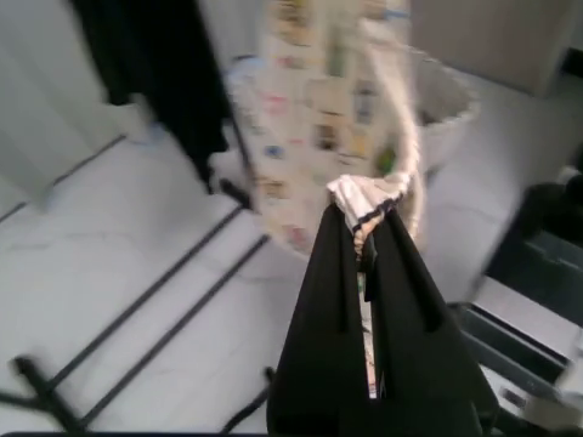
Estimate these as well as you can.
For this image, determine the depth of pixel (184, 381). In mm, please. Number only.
982
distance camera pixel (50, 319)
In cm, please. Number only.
112.6
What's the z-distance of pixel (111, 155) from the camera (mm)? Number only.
1461
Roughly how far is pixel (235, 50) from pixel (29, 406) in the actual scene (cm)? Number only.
136.2
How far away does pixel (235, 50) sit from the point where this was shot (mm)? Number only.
1642
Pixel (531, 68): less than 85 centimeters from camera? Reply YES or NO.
NO
